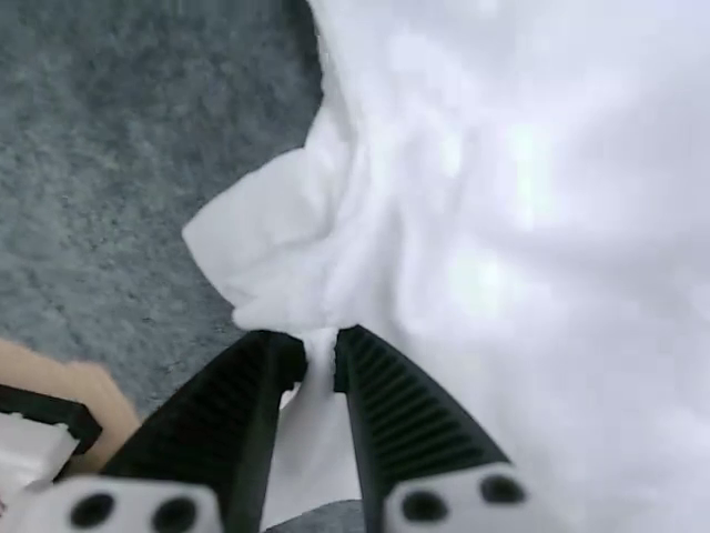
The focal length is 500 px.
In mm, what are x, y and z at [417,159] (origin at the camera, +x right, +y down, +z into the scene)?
(16, -23, 115)

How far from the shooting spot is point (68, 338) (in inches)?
6.10

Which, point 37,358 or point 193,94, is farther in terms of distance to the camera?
point 37,358

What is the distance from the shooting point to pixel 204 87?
0.113 m

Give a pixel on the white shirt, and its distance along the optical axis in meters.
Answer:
(500, 221), 0.122 meters

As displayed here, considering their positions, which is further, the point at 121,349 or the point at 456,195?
the point at 121,349

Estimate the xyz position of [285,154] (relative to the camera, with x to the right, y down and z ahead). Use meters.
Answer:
(-0.015, -0.025, 0.119)

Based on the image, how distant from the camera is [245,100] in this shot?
11.4 cm

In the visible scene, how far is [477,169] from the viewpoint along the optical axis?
4.56 inches

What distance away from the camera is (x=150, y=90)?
115mm

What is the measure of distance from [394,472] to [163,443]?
4.0 cm

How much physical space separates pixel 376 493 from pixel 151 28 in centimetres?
10.2

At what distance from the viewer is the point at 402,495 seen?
75 millimetres

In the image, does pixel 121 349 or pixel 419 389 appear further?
pixel 121 349

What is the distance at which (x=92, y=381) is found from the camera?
16.4cm

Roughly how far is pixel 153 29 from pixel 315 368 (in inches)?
3.53

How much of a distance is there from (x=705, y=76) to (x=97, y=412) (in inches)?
7.62

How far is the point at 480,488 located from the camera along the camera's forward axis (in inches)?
3.03
